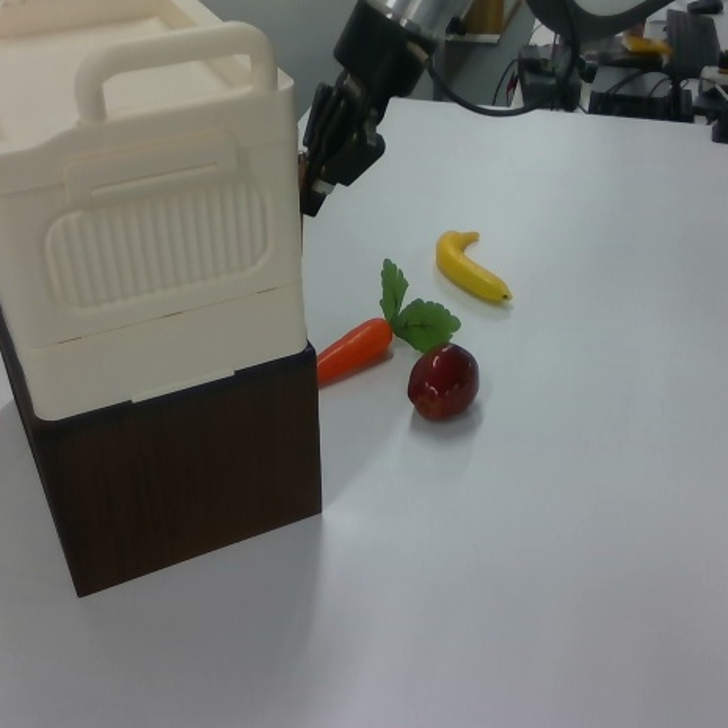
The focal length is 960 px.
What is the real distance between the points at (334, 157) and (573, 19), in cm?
21.5
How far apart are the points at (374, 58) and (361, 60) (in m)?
0.01
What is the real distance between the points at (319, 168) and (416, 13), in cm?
15.0
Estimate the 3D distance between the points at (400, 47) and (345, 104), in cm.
6.5
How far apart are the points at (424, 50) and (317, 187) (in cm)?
14.3
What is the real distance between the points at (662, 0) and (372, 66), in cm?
21.7
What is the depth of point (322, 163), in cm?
80.7
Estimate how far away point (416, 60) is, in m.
0.76
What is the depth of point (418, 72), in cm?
77.0
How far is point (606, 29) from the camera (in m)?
0.67
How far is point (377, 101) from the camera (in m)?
0.77
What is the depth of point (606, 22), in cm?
66.2
